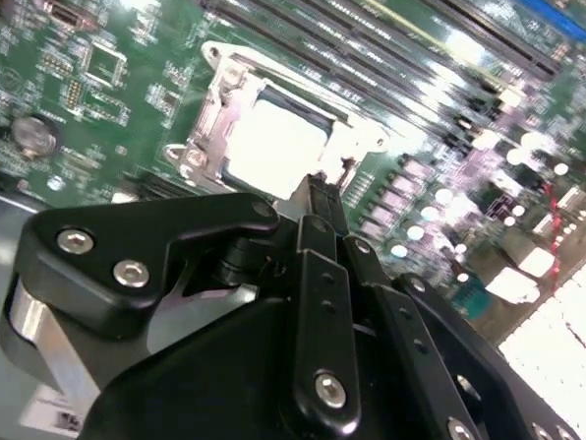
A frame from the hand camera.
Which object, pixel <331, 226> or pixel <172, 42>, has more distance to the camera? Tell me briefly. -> Pixel <172, 42> is further away.
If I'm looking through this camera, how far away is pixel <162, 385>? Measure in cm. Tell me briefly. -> 6.0 centimeters or so.
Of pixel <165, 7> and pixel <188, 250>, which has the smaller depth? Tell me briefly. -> Looks like pixel <188, 250>.
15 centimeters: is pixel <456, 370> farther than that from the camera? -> no
